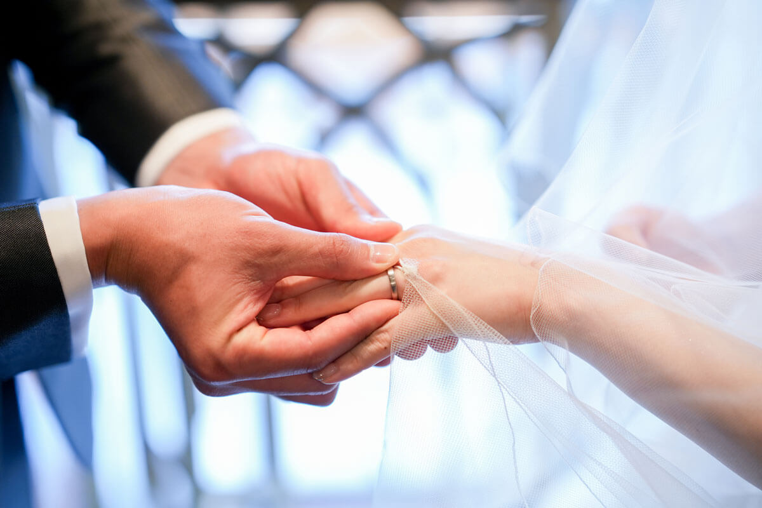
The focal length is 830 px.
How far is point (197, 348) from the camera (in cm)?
47.9
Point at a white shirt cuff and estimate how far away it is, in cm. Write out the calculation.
Position in the image: (70, 265)
Opposite edges: (58, 198), (82, 354)
Size in the image = √((82 − 58)² + (354 − 198)²) = 158 px
True size ≈ 8.8 cm
Distance from the camera = focal length × true size / size in the image = 830 × 8.8 / 158 = 46.2 cm
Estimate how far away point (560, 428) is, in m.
0.438
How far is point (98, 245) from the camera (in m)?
0.473
